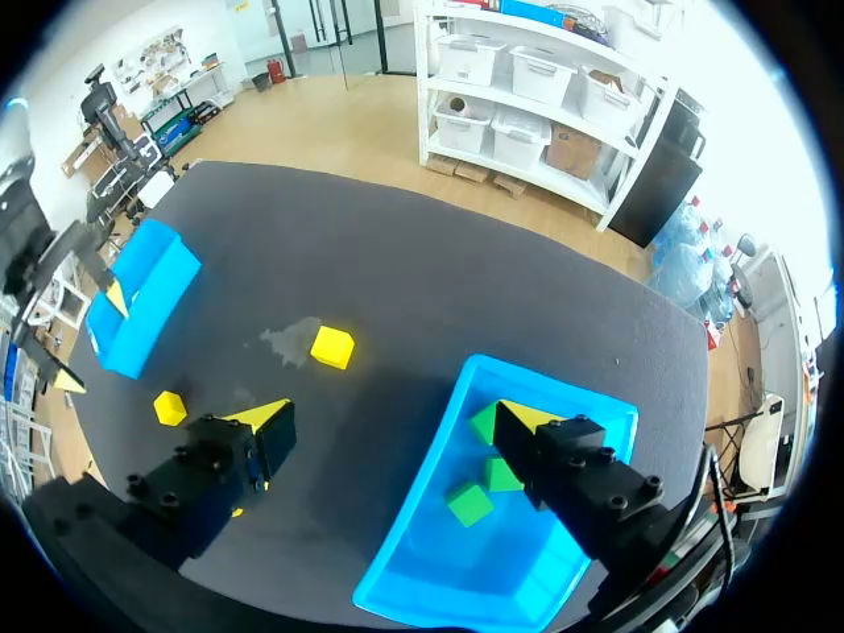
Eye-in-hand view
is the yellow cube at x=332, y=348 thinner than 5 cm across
yes

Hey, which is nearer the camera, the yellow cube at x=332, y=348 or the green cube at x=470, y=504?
green cube

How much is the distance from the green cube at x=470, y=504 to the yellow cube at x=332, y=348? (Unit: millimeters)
184

